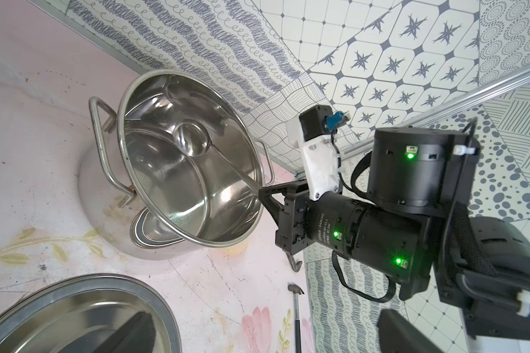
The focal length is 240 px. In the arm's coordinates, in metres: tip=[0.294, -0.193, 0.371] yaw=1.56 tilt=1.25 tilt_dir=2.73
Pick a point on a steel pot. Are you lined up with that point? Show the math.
Steel pot: pixel (170, 202)
Spot straight below the gripper: (47, 350)
Gap right in the image ≈ 0.101 m
Gap up in the image ≈ 0.239 m
Image right, in the arm's axes = (cos(yaw), sin(yaw)) = (cos(1.56), sin(1.56)) = (0.011, 1.000)
Image up, in the arm's axes = (-sin(yaw), cos(yaw)) = (-1.000, 0.011)
Move = gap right · image right + gap up · image up = 0.101 · (0.011, 1.000) + 0.239 · (-1.000, 0.011) = (-0.238, 0.104) m
Goal = tip + move = (0.294, -0.193) + (-0.238, 0.104) = (0.056, -0.089) m
Length of the move = √((-0.238)² + 0.104²) = 0.260 m
Lined up (within 0.02 m)? 0.260 ≥ 0.02, so no
